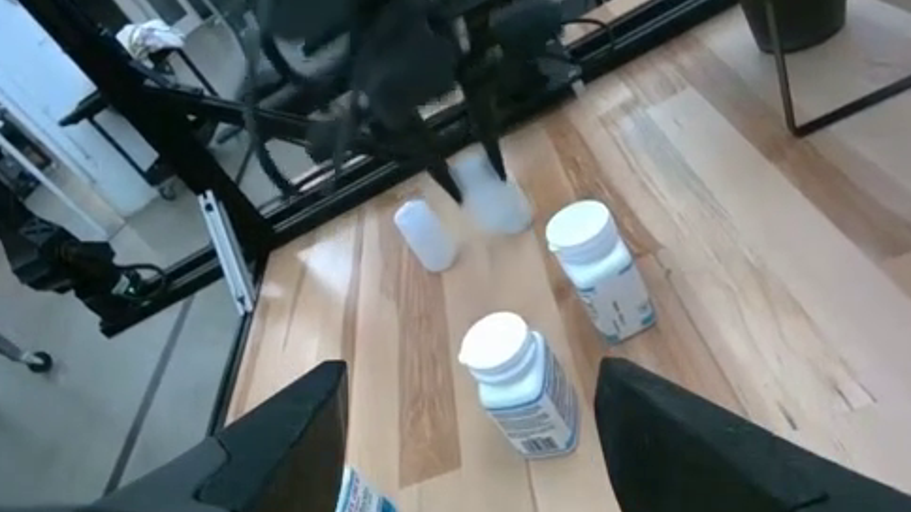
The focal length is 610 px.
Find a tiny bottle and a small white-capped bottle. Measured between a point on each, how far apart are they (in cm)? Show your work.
Tiny bottle: pixel (588, 247), depth ≈ 35.6 cm
Small white-capped bottle: pixel (526, 390), depth ≈ 32.9 cm
Difference in the image plane ≈ 8.9 cm
Depth difference = 35.6 − 32.9 = 2.7 cm
Total distance = √(difference in the image plane² + depth difference²) = √(8.9² + 2.7²) = 9.3 cm
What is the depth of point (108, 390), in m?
2.884
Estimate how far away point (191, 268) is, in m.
0.835
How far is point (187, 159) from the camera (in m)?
0.707
